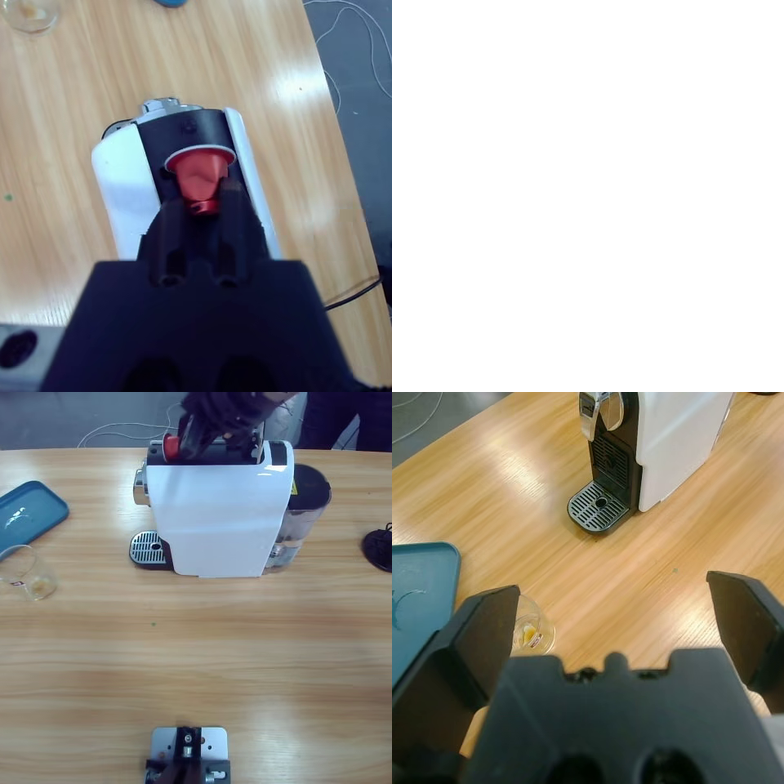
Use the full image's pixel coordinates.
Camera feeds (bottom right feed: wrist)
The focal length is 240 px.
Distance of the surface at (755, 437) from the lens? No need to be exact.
approximately 0.45 m
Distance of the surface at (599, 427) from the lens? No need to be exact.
approximately 0.31 m
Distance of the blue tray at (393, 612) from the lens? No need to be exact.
approximately 0.39 m
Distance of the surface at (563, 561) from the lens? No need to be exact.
approximately 0.39 m
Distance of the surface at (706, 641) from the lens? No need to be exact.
approximately 0.32 m
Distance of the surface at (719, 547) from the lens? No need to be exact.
approximately 0.37 m
